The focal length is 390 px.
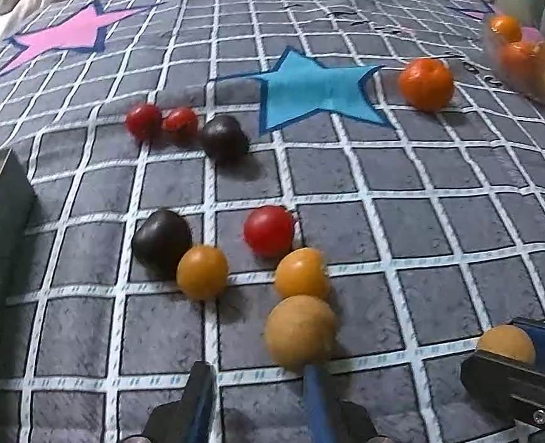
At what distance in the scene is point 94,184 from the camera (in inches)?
7.86

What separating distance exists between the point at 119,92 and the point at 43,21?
32.9 centimetres

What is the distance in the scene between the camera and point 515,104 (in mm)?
275

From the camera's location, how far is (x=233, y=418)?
0.122 metres

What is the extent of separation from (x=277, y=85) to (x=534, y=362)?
218 mm

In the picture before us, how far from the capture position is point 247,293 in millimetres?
156

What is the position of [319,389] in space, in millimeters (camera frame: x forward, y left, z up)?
(99, -13, -46)

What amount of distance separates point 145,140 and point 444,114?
20.1 centimetres

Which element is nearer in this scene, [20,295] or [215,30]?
[20,295]

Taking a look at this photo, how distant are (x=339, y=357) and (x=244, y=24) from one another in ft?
1.087

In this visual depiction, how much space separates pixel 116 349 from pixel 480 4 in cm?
66.8

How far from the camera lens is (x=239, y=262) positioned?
166mm

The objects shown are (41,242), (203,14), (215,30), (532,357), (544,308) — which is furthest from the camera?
(203,14)

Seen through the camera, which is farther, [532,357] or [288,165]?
[288,165]

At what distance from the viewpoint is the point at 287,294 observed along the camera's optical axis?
143 mm

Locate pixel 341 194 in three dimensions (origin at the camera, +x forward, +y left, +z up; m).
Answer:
(0.194, -0.034, 0.014)

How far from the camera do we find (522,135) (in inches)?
9.55

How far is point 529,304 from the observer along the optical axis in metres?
0.151

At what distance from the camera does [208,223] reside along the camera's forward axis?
0.595 ft

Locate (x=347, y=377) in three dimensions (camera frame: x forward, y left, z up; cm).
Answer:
(13.2, -2.8, -5.7)

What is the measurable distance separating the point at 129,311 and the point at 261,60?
0.745 ft

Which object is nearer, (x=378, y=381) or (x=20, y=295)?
(x=378, y=381)

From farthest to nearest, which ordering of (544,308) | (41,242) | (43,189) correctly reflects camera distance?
(43,189) > (41,242) > (544,308)
